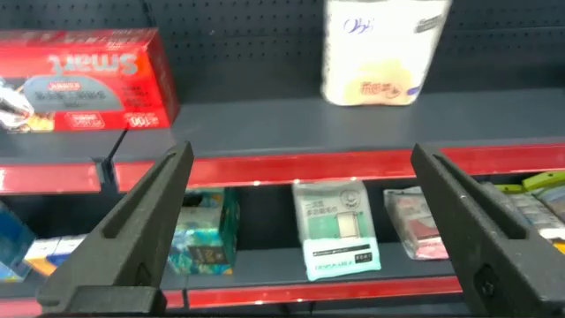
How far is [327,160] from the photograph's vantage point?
0.385 metres

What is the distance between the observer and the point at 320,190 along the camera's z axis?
2.379ft

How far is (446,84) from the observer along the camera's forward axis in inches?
19.84

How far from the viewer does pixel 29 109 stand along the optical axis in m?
0.424

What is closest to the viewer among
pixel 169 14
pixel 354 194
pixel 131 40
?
pixel 131 40

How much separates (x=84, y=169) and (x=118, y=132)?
70mm

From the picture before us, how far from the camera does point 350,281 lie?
2.158ft

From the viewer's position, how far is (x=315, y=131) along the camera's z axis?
42.1cm

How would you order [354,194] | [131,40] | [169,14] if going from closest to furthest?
[131,40], [169,14], [354,194]

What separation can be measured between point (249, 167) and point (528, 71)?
0.552 m

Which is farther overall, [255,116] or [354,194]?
[354,194]

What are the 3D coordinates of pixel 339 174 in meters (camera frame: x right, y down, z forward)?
(0.077, 0.014, 0.392)

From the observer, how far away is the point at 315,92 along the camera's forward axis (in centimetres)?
50.5

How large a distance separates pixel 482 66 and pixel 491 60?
4.3 centimetres

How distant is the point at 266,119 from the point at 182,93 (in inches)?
7.10

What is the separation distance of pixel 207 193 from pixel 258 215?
8.40 inches

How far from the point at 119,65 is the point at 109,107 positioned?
7.4 centimetres

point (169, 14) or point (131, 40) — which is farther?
point (169, 14)

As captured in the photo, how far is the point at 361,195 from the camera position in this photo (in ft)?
2.357

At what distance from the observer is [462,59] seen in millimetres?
576

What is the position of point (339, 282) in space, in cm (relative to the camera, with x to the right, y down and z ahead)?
(13.0, 26.8, 65.9)

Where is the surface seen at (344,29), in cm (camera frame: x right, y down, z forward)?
(8.5, -18.1, 39.2)
